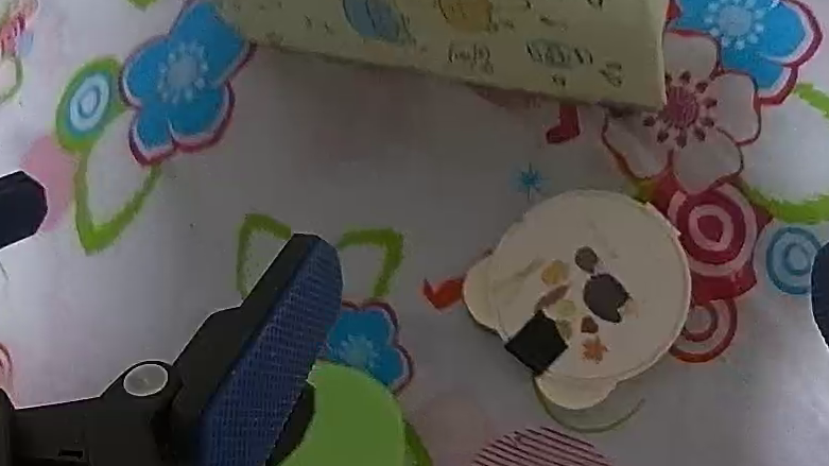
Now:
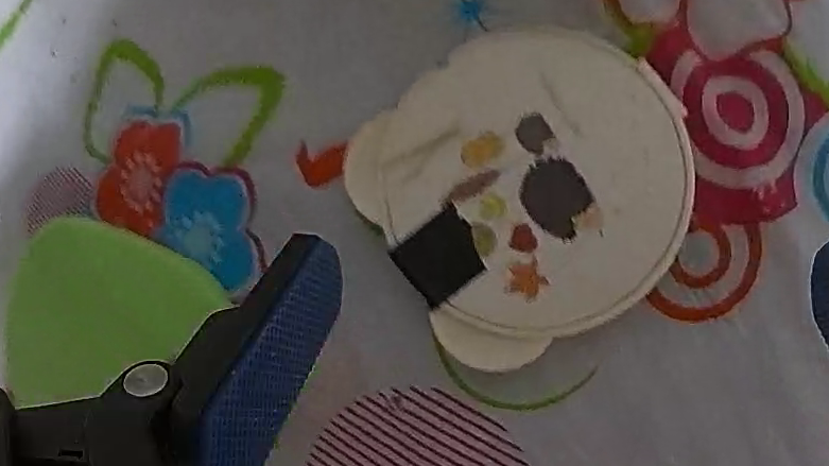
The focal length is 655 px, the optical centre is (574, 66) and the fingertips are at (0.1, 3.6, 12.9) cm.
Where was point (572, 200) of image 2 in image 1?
[616, 297]
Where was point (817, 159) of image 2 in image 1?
[767, 252]
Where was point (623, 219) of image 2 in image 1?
[649, 305]
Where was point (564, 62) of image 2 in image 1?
[600, 211]
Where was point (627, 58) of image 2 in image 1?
[638, 204]
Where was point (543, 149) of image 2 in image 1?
[594, 268]
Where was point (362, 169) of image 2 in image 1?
[476, 294]
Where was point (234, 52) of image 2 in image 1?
[357, 220]
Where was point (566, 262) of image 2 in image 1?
[617, 336]
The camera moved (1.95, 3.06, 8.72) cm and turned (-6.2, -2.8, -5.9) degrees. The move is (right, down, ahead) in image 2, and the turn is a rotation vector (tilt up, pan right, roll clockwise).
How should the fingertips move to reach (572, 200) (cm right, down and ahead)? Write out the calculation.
Match in image 1: (616, 297)
Lens distortion: small
Without the rotation = (616, 297) rotated by (6.2, 2.8, 5.9) degrees = (627, 225)
Disparity in x = 627 − 572 = 55 px
Pixels from centre = 627 − 574 = 53 px
Depth = (focal length × move right − pixels from centre × move ahead) ÷ disparity = (655 × 1.95 − 53 × 8.72) ÷ 55 = (1277.25 − 462.16) ÷ 55 = 815.09 ÷ 55 = 14.8 cm
Right of the camera = (x − centre x) × depth ÷ focal length = (572 − 574) × 14.8 ÷ 655 = 0.0 cm
Down from the camera = (y − centre y) × depth ÷ focal length = (200 − 66) × 14.8 ÷ 655 = 3.0 cm
From the fingertips = (right, down, depth) − fingertips = (0.0, 3.0, 14.8) − (0.1, 3.6, 12.9) = (-0.1, -0.6, 1.9) cm
If I closed now, would that point be between the fingertips? no
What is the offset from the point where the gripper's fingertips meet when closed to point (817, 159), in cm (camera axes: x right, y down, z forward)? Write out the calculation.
Match in image 1: (767, 252)
Lens distortion: too large to triangulate
Estimated depth ≈ 15.5 cm
Right of the camera ≈ 6.1 cm
Down from the camera ≈ 2.3 cm
From the fingertips = (right, down, depth) − fingertips = (6.1, 2.3, 15.5) − (0.1, 3.6, 12.9) = (6.0, -1.3, 2.6) cm
If I closed now, would that point be between the fingertips? no
